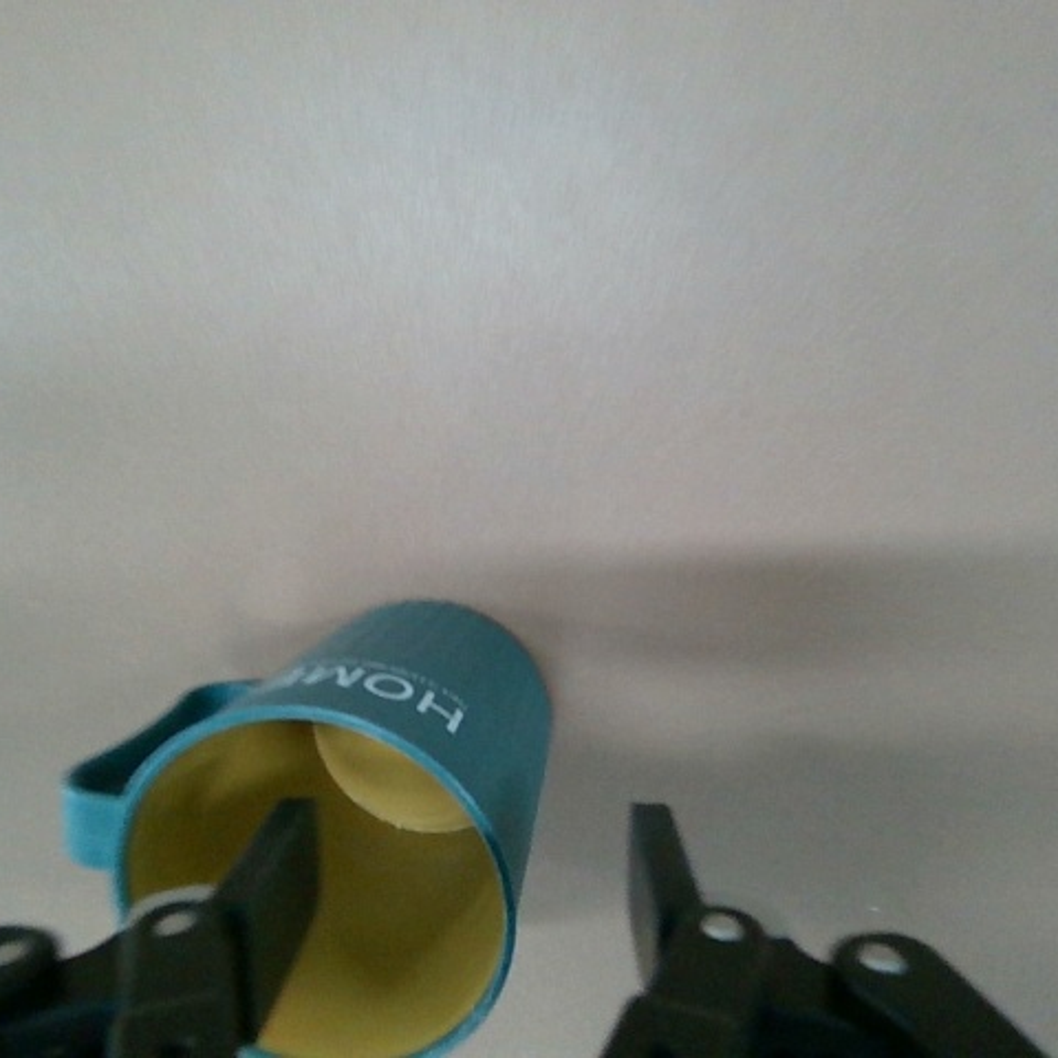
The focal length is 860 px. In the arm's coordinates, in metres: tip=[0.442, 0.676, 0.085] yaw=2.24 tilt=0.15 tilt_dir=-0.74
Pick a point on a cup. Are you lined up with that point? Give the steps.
Cup: at (340, 849)
Spot straight below the gripper: (488, 817)
Error right in the image ≈ -0.051 m
Error up in the image ≈ -0.036 m
Image right, in the arm's axes = (cos(yaw), sin(yaw)) = (cos(2.24), sin(2.24)) = (-0.620, 0.784)
Image up, in the arm's axes = (-sin(yaw), cos(yaw)) = (-0.784, -0.620)
Move = error right × image right + error up × image up = -0.051 × (-0.620, 0.784) + (-0.036) × (-0.784, -0.620) = (0.060, -0.018) m
Goal = tip + move = (0.442, 0.676) + (0.060, -0.018) = (0.502, 0.658) m
Length of the move = √(0.060² + (-0.018)²) = 0.063 m
Lined up (within 0.02 m)? 0.063 ≥ 0.02, so no
